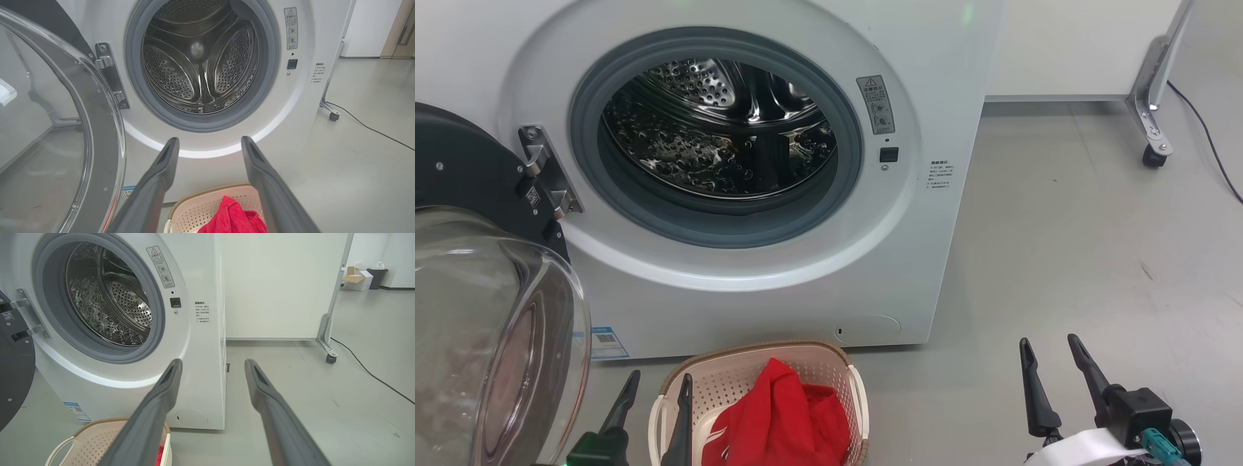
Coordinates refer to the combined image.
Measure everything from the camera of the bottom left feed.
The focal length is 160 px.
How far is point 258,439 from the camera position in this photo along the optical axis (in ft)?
1.703

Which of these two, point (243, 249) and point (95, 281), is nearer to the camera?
point (95, 281)

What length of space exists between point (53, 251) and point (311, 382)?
0.969 meters

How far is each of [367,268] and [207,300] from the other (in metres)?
3.243

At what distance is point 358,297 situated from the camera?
1950 millimetres

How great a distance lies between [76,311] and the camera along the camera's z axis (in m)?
0.453

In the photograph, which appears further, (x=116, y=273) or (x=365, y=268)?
(x=365, y=268)

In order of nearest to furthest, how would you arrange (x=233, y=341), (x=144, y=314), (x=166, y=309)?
1. (x=166, y=309)
2. (x=144, y=314)
3. (x=233, y=341)

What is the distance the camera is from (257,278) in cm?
80.5

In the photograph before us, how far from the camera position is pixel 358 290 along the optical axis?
7.348ft

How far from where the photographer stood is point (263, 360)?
2.994ft

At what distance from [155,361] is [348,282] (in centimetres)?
311.3

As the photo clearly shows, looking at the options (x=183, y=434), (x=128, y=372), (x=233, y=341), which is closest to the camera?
(x=128, y=372)

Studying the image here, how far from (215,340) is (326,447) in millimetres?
498

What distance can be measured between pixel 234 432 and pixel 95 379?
0.474m

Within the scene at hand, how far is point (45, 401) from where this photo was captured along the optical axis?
0.725 metres

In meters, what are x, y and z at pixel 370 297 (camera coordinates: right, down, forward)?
(2.057, -0.661, 1.927)

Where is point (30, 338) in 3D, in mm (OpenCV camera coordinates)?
(-440, -28, 373)

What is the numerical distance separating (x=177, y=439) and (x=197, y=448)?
0.076 metres

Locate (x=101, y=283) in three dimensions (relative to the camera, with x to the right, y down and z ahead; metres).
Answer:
(-0.435, -0.270, 0.639)

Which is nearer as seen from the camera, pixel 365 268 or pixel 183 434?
pixel 183 434

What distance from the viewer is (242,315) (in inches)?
36.50

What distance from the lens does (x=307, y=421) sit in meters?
0.566
